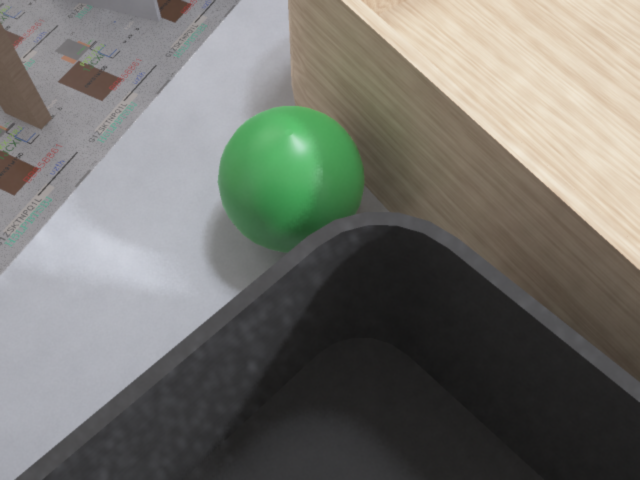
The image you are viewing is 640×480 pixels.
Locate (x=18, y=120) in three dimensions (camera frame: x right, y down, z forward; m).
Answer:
(-0.685, -0.272, 1.418)

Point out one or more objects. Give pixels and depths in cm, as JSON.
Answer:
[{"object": "ball", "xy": [289, 176], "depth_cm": 21.5}]

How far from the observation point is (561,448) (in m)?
0.188

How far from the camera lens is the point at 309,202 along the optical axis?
0.715ft

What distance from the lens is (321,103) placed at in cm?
27.1

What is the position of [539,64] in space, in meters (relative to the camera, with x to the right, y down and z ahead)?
(0.110, -0.088, 0.312)

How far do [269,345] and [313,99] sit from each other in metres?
0.130

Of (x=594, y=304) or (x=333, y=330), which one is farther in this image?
(x=333, y=330)

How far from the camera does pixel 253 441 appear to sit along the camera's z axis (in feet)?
0.714

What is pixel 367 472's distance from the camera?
0.213 meters

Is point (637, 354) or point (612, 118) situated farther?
point (612, 118)

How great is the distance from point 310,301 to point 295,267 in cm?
2.9

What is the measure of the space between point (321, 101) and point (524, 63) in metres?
0.114

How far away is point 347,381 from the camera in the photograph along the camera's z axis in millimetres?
229

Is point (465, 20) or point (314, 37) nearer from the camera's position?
point (314, 37)

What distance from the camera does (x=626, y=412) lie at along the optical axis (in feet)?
0.492

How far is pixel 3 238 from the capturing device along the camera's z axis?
4.134 feet

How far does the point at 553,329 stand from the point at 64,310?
18.3 centimetres
